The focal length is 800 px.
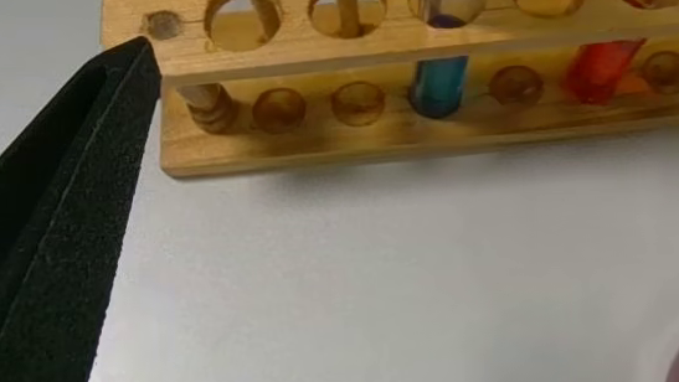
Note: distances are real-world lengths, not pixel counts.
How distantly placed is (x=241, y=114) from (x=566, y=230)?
5.06 inches

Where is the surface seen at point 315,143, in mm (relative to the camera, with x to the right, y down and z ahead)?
(-8, -18, 299)

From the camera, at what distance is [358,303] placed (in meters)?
0.294

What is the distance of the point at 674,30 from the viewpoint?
223mm

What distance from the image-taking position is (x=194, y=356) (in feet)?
0.963

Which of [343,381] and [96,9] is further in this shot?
[96,9]

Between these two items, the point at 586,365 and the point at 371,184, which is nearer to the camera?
the point at 586,365

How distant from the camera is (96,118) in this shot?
0.329 feet

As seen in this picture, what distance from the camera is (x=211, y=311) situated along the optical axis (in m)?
0.298

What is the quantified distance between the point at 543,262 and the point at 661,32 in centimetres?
10.1

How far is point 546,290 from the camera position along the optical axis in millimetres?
289

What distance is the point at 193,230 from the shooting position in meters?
0.308

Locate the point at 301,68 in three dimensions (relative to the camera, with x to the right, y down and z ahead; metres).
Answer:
(-0.011, -0.036, 0.231)

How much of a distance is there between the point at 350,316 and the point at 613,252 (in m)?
0.098

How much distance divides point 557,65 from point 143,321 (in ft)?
0.586

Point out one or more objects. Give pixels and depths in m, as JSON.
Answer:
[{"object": "wooden rack", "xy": [387, 133], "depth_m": 0.297}]

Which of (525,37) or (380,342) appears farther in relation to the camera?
(380,342)

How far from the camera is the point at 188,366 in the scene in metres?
0.293
